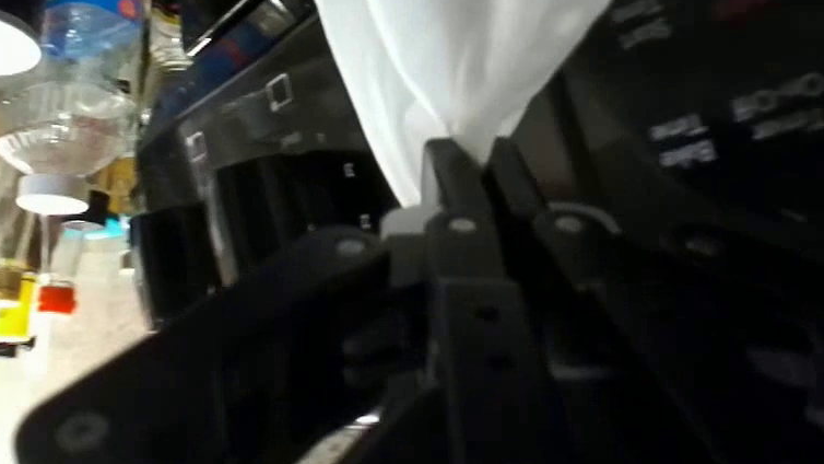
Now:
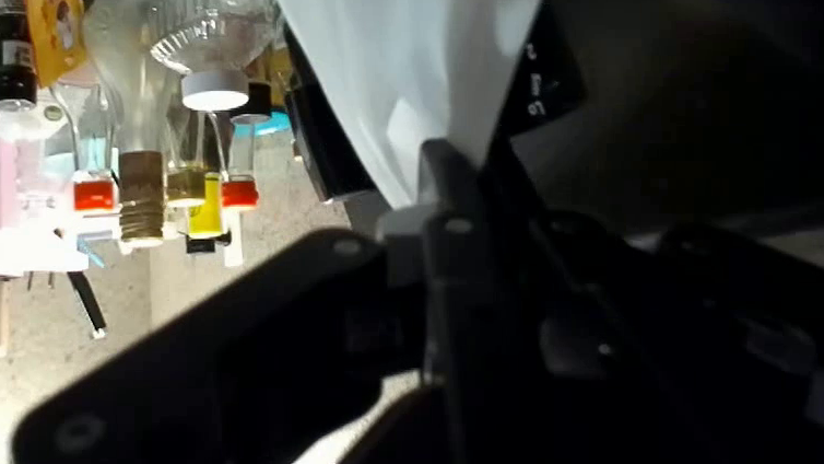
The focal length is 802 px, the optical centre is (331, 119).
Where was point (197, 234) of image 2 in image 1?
[1, 337]
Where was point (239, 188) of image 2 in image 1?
[57, 294]
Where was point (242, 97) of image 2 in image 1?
[79, 205]
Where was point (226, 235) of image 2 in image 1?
[31, 341]
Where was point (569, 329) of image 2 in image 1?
on the gripper
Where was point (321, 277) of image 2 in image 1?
on the gripper
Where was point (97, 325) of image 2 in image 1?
out of view
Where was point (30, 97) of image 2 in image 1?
out of view
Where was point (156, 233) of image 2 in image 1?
out of view
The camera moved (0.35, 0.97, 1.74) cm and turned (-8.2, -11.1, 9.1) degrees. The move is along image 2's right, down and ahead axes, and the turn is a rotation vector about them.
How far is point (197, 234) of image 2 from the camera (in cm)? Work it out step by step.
In image 1: (1, 337)
Lens distortion: small
With the camera's turn undone = (1, 337) rotated by (8.2, 11.1, -9.1) degrees = (204, 243)
Disparity in y = 243 − 234 = 9 px, too small to triangulate
Estimated depth ≈ 72.9 cm
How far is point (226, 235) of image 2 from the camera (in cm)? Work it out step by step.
In image 1: (31, 341)
Lens distortion: small
With the camera's turn undone = (31, 341) rotated by (8.2, 11.1, -9.1) degrees = (231, 243)
Disparity in y = 243 − 235 = 8 px, too small to triangulate
Estimated depth ≈ 106.1 cm
